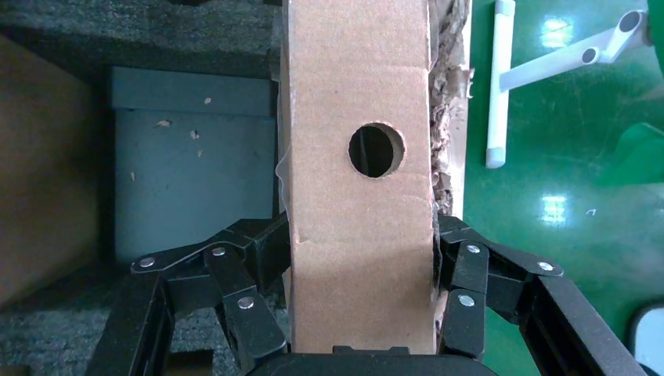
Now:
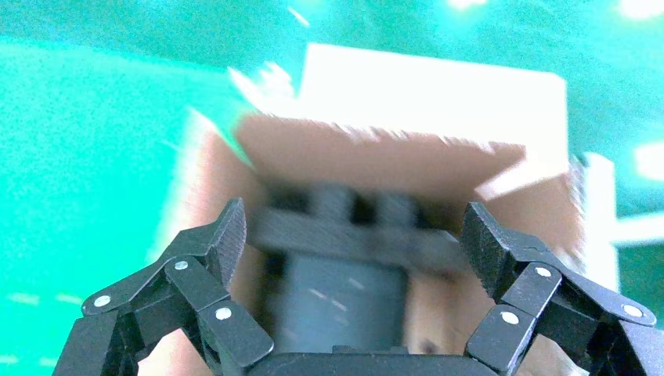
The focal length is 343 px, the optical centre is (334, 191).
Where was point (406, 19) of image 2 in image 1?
out of view
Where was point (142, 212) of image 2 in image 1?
out of view
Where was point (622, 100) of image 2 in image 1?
out of view
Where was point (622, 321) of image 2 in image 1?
on the gripper
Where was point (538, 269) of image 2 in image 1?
on the gripper
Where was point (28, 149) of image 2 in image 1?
out of view
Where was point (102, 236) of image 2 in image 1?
out of view
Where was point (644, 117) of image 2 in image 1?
out of view
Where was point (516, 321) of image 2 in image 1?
on the gripper
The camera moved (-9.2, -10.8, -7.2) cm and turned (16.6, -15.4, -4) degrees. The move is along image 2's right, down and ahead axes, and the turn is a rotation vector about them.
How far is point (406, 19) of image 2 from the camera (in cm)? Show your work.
Same point in image 1: out of view, so can't triangulate
Depth ~ 53.3 cm
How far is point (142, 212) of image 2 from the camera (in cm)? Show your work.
Same point in image 1: out of view, so can't triangulate
Depth ~ 49.0 cm
